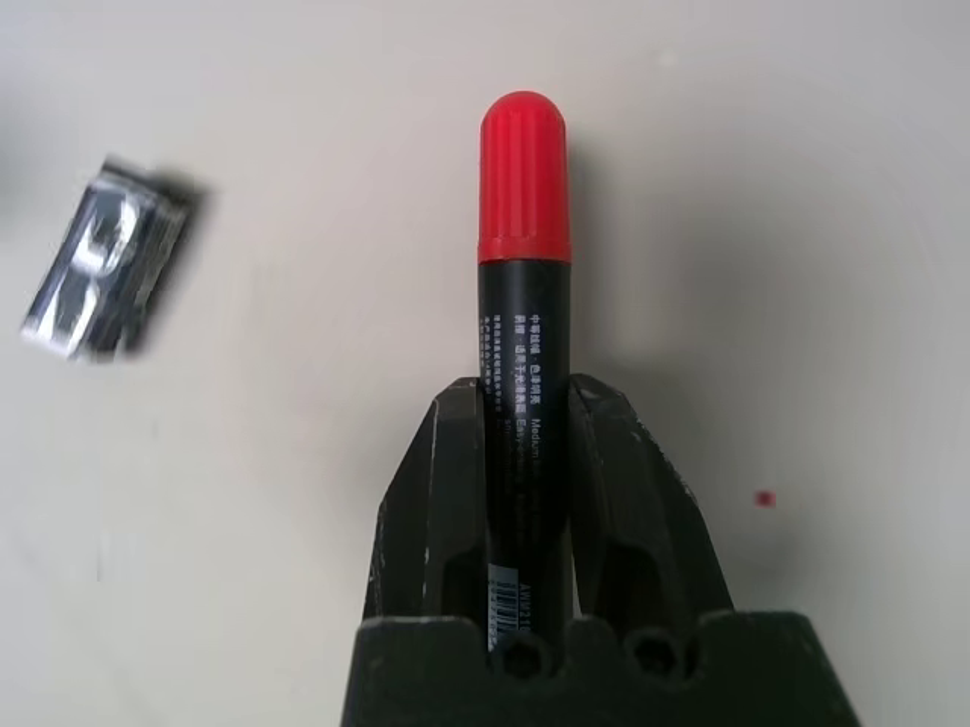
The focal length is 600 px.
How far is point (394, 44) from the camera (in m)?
0.14
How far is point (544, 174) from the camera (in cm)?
11.4
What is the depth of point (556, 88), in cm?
14.3
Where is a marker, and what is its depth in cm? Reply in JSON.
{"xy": [523, 223], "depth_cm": 11.3}
